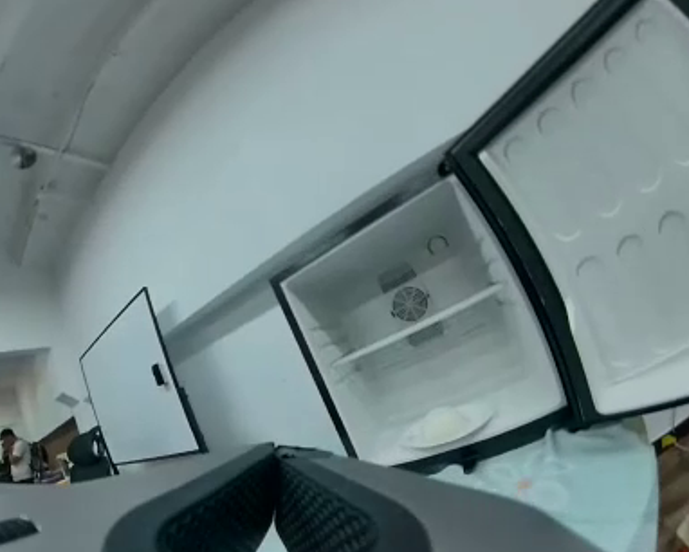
**Which one's nearer, the point at (123, 289) or the point at (266, 437)?**
It's the point at (266, 437).

**Which one's nearer, the point at (392, 116) or the point at (33, 222)?**
It's the point at (392, 116).

**Which one's nearer, the point at (141, 145) or the point at (401, 159)?**
It's the point at (401, 159).

**Range to the point at (101, 253)?**
The point at (101, 253) sits about 1.65 meters away.

